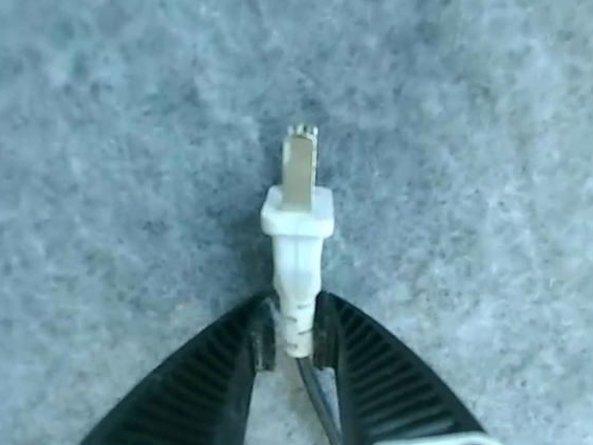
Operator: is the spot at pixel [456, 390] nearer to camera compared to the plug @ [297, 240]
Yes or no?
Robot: no
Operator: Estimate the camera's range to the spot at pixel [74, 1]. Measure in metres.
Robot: around 0.100 metres
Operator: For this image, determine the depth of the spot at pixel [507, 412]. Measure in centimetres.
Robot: around 13.6 centimetres
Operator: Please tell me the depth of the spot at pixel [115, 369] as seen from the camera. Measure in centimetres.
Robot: around 12.2 centimetres
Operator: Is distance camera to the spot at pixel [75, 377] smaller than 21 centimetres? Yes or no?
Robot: yes
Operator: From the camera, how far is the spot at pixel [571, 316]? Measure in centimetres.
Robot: around 13.1 centimetres
